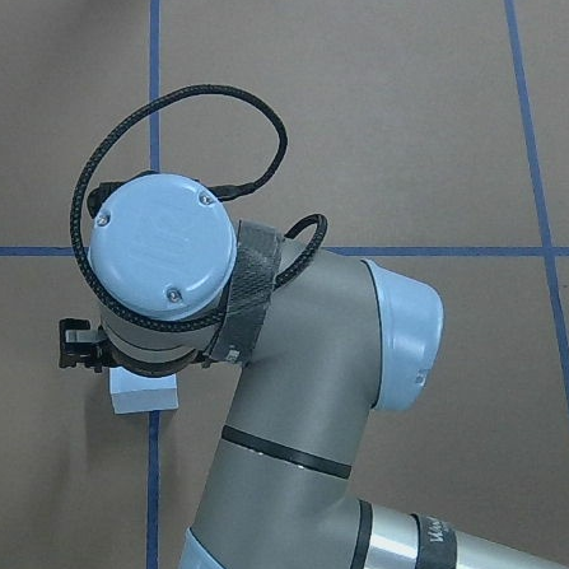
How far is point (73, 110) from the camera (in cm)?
96.0
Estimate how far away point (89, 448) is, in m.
0.827
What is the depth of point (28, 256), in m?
0.897
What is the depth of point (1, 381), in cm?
85.1
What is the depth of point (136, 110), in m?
0.946
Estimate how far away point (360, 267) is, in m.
0.481
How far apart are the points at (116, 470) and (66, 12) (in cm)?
53.5
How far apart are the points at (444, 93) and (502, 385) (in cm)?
33.8
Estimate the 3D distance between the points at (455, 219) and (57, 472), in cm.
47.8
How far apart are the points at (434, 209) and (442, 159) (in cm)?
5.7
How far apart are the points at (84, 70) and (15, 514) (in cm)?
49.1
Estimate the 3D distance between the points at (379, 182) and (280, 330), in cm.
51.4
